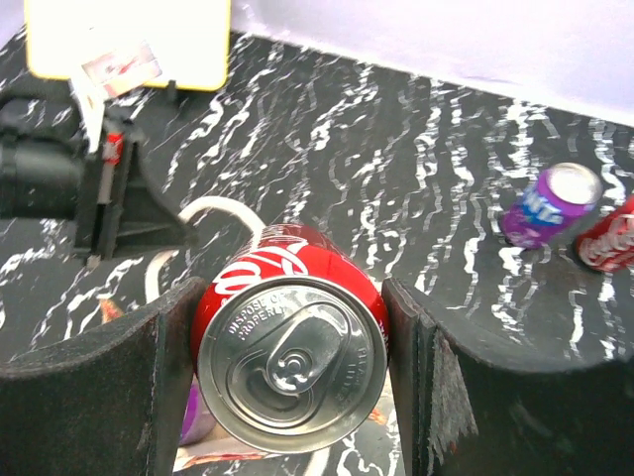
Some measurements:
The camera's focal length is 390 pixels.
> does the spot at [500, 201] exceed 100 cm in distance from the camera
No.
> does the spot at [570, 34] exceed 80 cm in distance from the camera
No.
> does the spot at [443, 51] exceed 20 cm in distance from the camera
Yes.
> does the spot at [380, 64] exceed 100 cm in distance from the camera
No.
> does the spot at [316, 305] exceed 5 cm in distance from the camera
Yes.
